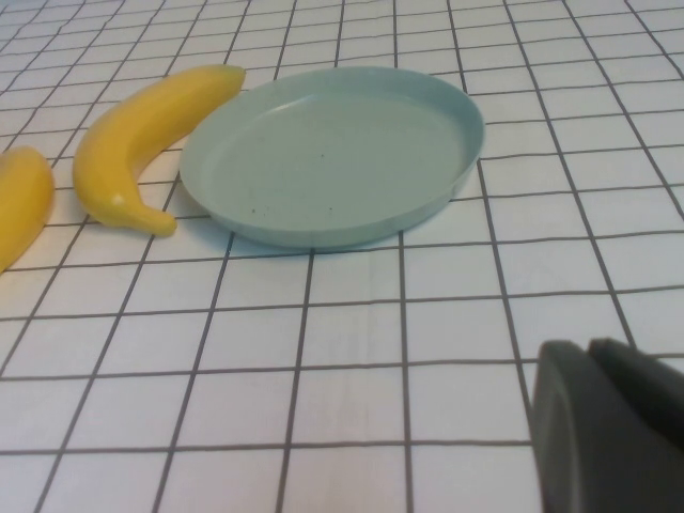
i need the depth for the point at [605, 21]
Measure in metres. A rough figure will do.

0.51

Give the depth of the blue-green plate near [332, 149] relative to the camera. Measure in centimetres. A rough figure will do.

42

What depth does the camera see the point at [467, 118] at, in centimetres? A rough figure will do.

41

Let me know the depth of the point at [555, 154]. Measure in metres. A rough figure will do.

0.39

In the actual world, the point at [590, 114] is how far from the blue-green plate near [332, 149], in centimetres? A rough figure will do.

16

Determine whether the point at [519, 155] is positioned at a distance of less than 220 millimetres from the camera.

no

